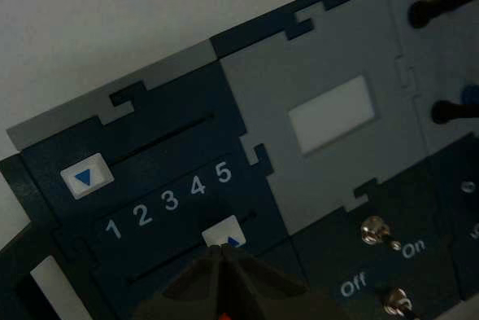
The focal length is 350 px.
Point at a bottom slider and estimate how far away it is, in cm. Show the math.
Position in the image: (224, 232)
Endpoints: (208, 244), (240, 228)
Apparent size = sqrt((240 - 208)^2 + (244 - 228)^2) = 36 px
Real size: about 1.8 cm
Distance from the camera = focal length * real size / apparent size = 350 * 1.8 / 36 = 17.5 cm
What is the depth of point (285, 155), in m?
0.184
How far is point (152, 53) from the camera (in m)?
0.165
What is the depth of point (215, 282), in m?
0.099
